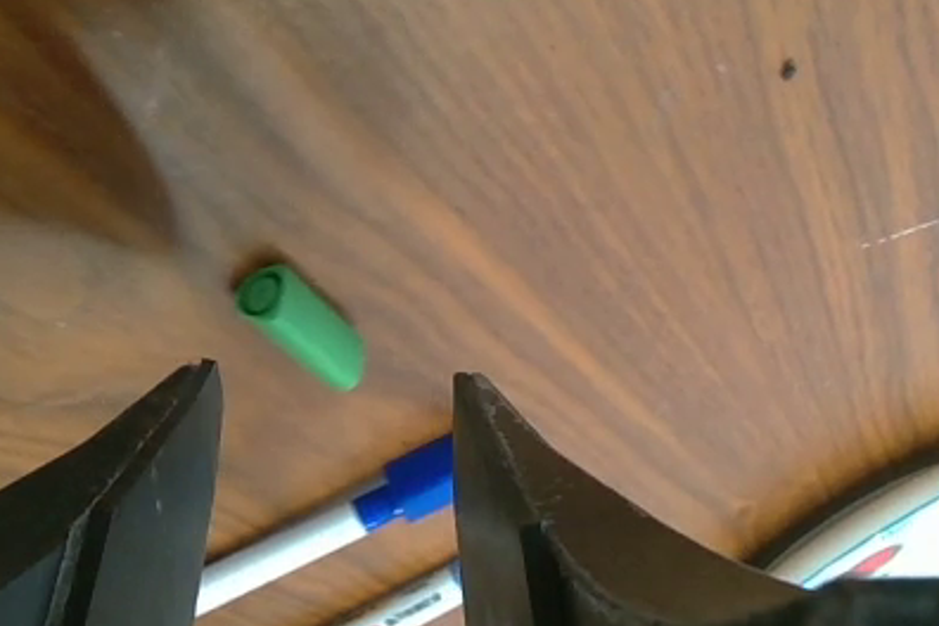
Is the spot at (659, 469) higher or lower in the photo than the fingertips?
Lower.
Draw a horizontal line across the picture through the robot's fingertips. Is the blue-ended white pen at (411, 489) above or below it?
Below.
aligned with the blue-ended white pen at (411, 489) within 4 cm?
No.
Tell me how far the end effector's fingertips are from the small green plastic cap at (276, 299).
2.4 cm.
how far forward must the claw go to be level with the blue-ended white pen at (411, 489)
2.4 cm.
